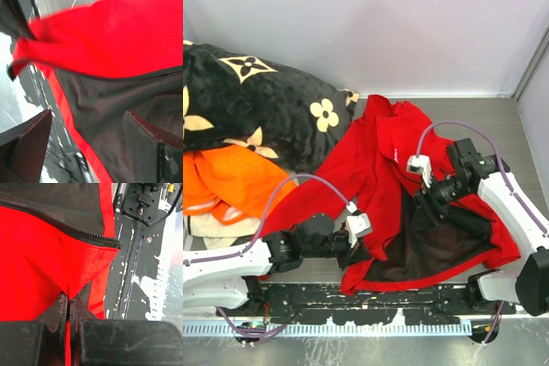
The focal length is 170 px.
the zip at (80,233) distance from viewpoint: 10.4 cm
the point at (176,278) or the point at (54,273) in front: The point at (54,273)
the point at (82,202) depth (from camera): 28.4 cm
the zip at (80,233) ↔ the point at (82,202) distance: 20.5 cm
